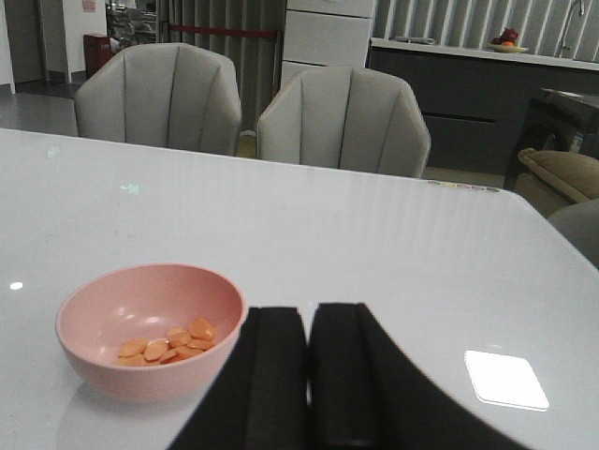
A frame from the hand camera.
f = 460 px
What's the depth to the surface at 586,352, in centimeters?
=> 44.9 centimeters
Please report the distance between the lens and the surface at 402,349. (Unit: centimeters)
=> 42.2 centimeters
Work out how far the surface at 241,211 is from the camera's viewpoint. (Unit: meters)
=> 0.679 meters
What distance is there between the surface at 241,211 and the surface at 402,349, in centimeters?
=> 33.8 centimeters
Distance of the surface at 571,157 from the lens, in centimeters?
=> 148.1 centimeters
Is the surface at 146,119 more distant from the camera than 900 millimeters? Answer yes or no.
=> Yes
